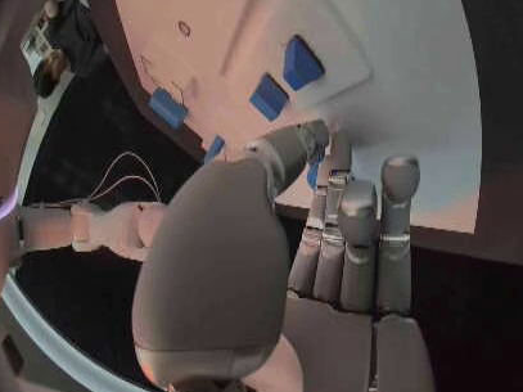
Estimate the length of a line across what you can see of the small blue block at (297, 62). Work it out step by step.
True size ≈ 1.9 cm
Edges: (287, 49), (311, 81)
Size in the image = √((311 - 287)² + (81 - 49)²) = 40 px
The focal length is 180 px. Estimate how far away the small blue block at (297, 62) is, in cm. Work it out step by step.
Depth = focal length · true size / size in the image = 180 · 1.9 / 40 = 8.6 cm
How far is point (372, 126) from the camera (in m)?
0.108
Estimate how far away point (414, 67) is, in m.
0.062
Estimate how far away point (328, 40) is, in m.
0.073
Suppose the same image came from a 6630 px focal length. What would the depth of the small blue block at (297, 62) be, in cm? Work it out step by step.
Depth = focal length · true size / size in the image = 6630 · 1.9 / 40 = 314.9 cm
